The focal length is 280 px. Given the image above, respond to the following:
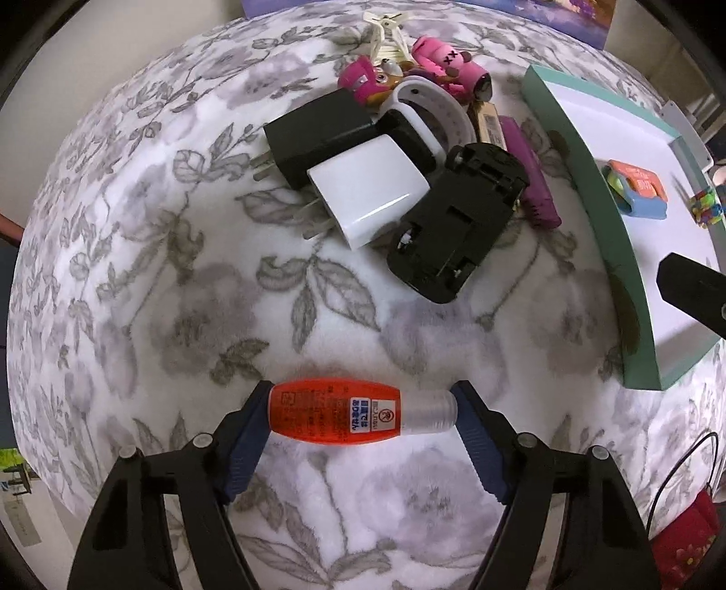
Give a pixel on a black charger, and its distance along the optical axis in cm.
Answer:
(317, 132), 11.4 cm

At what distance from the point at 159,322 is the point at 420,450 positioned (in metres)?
0.160

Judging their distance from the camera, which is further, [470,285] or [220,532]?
[470,285]

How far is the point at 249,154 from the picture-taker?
14.8 cm

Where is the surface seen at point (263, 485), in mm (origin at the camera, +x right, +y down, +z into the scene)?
(-50, 89, 116)

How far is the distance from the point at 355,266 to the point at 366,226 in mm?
25

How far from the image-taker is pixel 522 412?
0.373ft

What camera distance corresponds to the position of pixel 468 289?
125 millimetres

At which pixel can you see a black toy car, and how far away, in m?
(458, 223), 0.102 m

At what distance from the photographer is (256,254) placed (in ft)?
0.446

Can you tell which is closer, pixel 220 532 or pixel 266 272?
pixel 220 532

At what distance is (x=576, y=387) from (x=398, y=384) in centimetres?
9.9

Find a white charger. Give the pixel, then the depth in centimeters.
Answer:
[370, 191], 10.8 centimeters

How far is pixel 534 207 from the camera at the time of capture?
0.120m

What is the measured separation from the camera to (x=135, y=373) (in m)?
0.131

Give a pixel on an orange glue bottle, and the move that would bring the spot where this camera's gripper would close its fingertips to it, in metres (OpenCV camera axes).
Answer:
[336,408], offset (-0.009, 0.001, -0.033)

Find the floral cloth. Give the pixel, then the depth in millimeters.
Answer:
[159,272], 140 millimeters

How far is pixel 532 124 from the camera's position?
0.139 meters

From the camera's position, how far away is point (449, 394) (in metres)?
0.106

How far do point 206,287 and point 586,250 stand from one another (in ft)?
0.722

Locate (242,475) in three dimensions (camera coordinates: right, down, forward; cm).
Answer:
(-3.6, 4.9, 6.8)

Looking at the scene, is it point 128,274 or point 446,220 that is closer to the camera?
point 446,220

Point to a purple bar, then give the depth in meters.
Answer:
(534, 176), 0.122 meters
